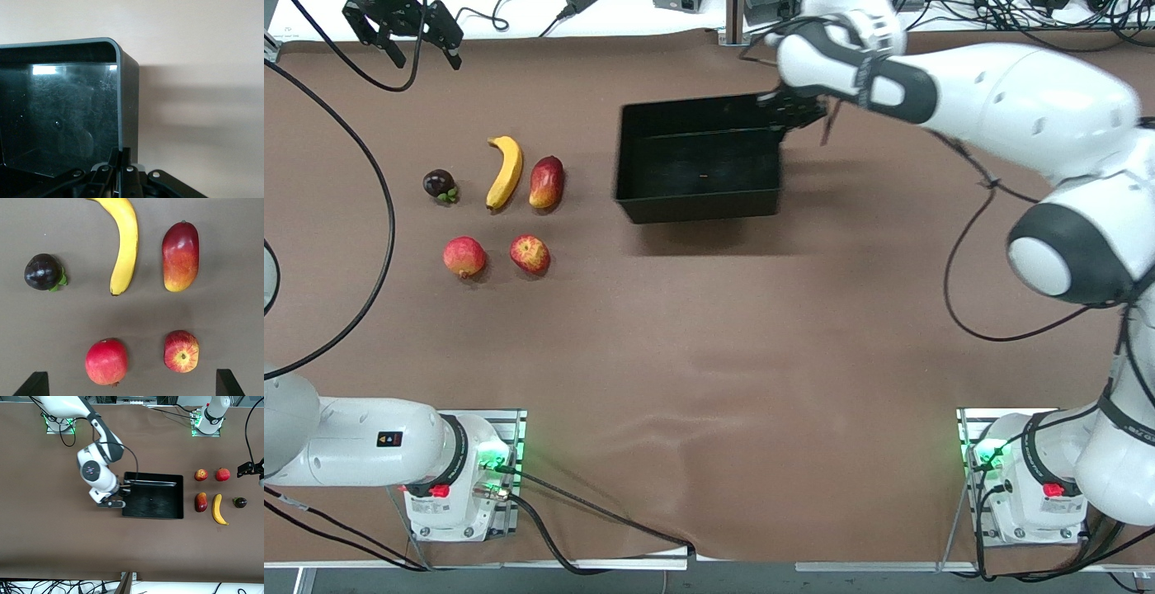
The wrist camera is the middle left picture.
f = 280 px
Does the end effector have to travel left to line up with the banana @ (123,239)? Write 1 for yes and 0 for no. 1
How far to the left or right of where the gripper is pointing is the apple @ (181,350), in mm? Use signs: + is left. -61
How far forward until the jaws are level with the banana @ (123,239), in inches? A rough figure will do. 13
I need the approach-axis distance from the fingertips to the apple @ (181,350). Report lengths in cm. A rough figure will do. 32
